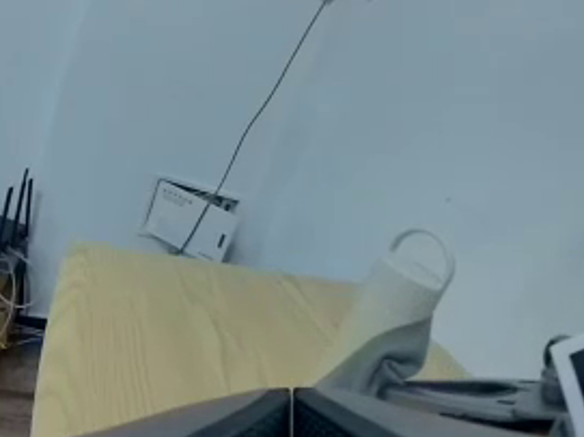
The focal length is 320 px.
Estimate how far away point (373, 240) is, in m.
0.758
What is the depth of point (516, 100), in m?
0.519
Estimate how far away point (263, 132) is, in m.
1.053
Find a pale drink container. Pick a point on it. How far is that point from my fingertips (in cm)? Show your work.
Where the fingertips would meet: at (306, 373), depth ≈ 11.0 cm
Pale drink container: at (408, 287), depth ≈ 22.2 cm
Ahead = object depth − fingertip depth = 22.2 − 11.0 = 11.2 cm
Right of the fingertips ≈ 8.1 cm
Down from the fingertips ≈ -0.8 cm
Distance = √(ahead² + right² + down²) = √(11.2² + 8.1² + (-0.8)²) = 13.8 cm
